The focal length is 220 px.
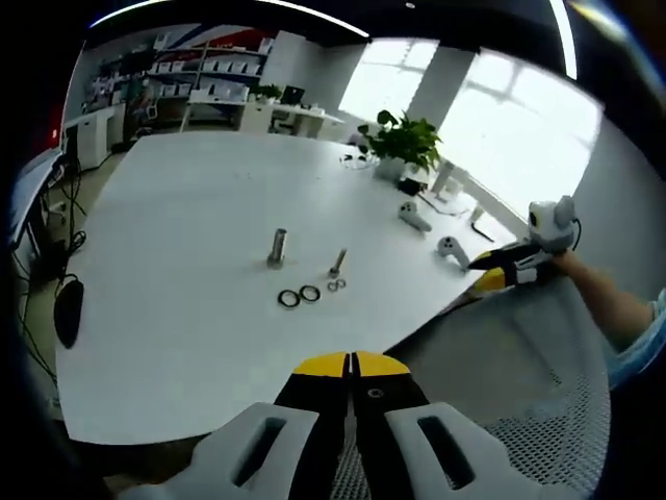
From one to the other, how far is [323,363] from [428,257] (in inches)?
21.06

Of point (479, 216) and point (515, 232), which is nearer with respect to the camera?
point (479, 216)

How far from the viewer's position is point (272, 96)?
2.673 meters

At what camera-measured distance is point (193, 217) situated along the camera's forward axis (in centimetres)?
37.2

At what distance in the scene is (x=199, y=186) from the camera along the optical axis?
1.496 ft

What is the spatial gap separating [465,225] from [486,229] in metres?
0.285

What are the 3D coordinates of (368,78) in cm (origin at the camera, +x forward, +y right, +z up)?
(324.4, 42.6, 337.0)

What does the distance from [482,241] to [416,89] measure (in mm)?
2772

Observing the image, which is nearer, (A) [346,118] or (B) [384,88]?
(B) [384,88]

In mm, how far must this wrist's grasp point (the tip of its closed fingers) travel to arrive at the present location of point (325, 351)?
177

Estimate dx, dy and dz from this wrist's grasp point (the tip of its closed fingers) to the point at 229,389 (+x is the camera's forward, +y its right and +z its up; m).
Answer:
(0.067, -0.132, -0.104)

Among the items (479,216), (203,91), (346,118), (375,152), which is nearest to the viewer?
(375,152)

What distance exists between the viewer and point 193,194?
425 millimetres

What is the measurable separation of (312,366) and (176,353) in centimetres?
22.6

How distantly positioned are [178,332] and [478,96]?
3.152 m

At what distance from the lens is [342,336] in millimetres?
307

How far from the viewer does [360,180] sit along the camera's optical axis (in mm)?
876

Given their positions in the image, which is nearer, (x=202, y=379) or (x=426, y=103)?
(x=202, y=379)

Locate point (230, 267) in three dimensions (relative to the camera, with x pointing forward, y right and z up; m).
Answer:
(0.324, -0.190, -0.021)

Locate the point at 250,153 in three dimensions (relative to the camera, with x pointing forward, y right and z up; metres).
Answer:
(0.730, -0.372, 0.387)

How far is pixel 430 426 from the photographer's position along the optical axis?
5.3cm

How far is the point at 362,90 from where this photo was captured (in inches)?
134.68

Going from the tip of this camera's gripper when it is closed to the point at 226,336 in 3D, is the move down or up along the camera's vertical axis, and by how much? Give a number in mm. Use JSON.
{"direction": "down", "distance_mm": 56}

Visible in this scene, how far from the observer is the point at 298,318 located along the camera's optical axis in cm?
30.4

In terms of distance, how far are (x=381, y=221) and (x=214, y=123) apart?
220.42 inches

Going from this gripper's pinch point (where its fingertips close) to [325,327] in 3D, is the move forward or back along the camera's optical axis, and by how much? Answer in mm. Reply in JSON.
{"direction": "forward", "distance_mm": 185}

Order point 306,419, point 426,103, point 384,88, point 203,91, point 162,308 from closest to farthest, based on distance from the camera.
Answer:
point 306,419 → point 162,308 → point 203,91 → point 426,103 → point 384,88
